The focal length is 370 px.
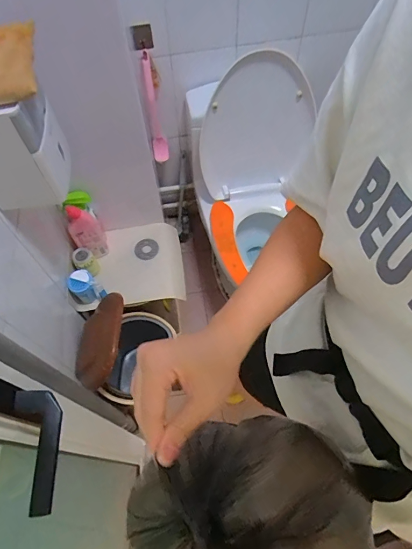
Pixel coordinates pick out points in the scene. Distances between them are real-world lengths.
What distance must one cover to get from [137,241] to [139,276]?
134mm

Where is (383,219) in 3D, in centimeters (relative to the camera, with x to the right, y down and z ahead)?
(12.9, -4.0, 27.1)

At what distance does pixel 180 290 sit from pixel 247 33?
31.37 inches

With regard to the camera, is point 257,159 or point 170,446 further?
point 257,159

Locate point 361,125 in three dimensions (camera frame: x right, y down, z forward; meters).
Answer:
(0.116, -0.111, 0.277)

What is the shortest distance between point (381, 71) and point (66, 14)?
81.4 cm

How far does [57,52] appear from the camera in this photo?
0.883m

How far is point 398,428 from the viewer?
12.78 inches

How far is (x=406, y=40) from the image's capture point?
23.5 centimetres

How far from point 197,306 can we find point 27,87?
105.6 cm

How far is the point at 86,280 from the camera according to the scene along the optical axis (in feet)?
3.501

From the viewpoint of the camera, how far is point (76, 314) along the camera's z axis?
1.113 meters

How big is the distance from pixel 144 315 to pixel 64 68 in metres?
0.727

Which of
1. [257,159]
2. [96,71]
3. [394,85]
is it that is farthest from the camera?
[257,159]

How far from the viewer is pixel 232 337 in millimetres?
330

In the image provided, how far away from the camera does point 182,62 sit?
45.23 inches

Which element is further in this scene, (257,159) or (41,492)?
(257,159)

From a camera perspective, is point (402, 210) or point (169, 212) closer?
point (402, 210)

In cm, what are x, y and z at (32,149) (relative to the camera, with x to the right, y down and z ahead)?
(-30.2, -21.7, 62.6)

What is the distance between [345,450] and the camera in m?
0.419

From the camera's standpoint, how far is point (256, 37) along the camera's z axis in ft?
3.597

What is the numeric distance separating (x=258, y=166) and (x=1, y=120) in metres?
0.842

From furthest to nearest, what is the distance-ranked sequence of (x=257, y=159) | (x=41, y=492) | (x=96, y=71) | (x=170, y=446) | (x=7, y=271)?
1. (x=257, y=159)
2. (x=96, y=71)
3. (x=7, y=271)
4. (x=41, y=492)
5. (x=170, y=446)
